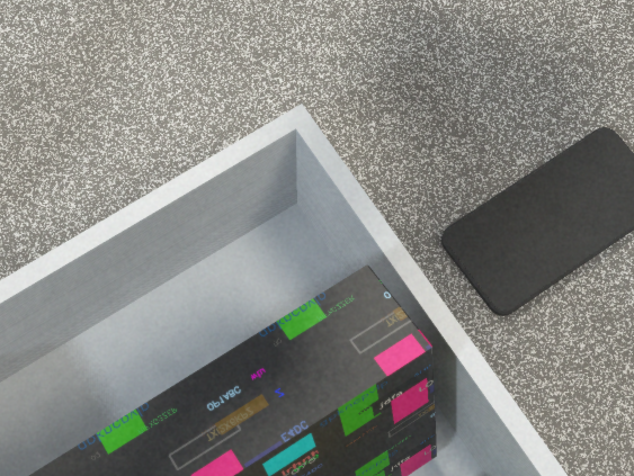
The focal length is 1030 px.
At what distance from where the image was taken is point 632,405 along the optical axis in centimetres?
65.3

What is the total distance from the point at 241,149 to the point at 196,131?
143mm

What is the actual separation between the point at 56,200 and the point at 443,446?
30.4 cm

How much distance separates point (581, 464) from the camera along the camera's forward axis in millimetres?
641

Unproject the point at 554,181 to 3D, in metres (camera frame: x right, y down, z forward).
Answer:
(0.160, -0.038, 0.694)

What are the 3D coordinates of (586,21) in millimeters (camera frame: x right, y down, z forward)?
(193, -155, 744)

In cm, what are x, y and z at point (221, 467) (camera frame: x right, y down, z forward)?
(-4.4, 10.6, 46.8)

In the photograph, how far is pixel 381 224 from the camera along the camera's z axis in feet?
1.85

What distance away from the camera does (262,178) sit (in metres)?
0.62

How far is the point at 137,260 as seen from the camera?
611 mm

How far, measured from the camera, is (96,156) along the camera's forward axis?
2.313 feet

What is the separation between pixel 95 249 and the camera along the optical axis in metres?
0.56

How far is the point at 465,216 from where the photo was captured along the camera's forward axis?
27.00 inches

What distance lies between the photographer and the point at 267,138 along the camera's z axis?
0.58m
